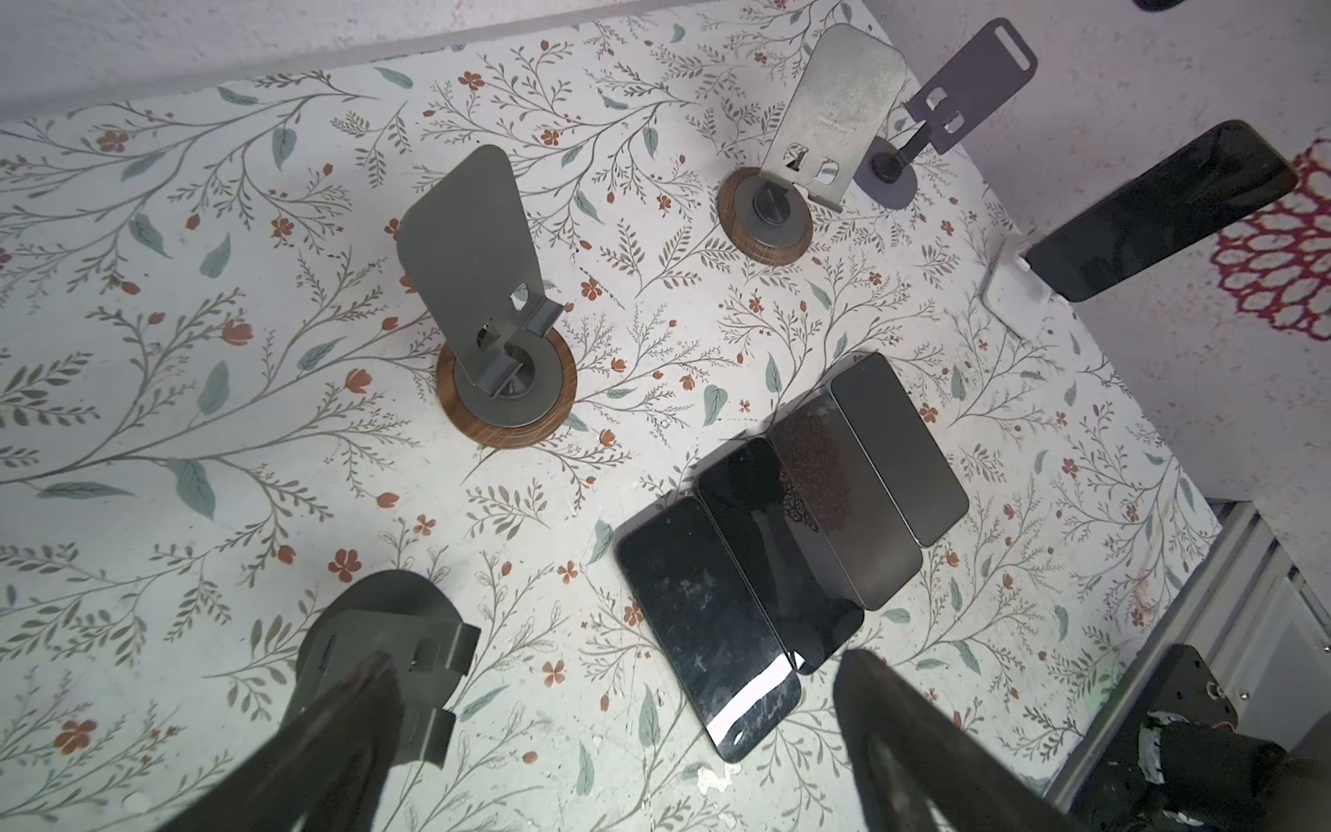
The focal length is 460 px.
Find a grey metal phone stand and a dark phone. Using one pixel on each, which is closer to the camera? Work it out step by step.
Grey metal phone stand: at (991, 67), depth ≈ 39.1 cm
Dark phone: at (695, 599), depth ≈ 30.7 cm
Depths: 30.7 < 39.1
Closer: dark phone
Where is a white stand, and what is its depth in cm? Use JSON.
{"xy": [1014, 292], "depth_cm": 47.9}
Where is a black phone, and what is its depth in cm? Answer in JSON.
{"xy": [764, 521], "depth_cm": 33.6}
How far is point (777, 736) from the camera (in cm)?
30.7
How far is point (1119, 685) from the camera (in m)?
0.39
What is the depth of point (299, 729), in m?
0.07
